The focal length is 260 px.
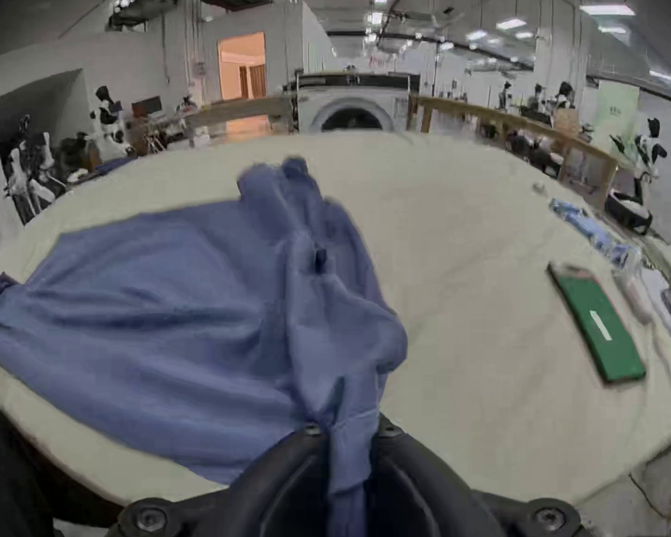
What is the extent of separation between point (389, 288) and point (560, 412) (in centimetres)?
17.0

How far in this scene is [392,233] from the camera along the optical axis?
0.978 feet

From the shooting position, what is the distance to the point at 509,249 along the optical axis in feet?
0.915

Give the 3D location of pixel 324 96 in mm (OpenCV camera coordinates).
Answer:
(-69, -916, 1223)

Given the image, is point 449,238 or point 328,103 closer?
point 449,238

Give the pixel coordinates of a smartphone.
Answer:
(597, 324)

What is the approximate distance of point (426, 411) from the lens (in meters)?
0.133

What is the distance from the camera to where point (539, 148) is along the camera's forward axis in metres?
2.859

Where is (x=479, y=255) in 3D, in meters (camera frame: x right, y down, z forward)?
(0.159, -0.017, 0.265)

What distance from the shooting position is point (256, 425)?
111 mm

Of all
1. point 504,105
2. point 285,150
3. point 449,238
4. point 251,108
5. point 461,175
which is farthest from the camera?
point 504,105

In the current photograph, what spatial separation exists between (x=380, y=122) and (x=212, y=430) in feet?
4.981

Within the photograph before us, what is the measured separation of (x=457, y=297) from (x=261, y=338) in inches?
6.45

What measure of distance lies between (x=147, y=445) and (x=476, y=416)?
0.625 feet

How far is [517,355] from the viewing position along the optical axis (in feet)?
0.524

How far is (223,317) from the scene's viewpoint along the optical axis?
0.160 m

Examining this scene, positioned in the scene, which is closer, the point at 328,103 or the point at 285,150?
the point at 285,150

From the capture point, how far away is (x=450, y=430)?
12.2cm
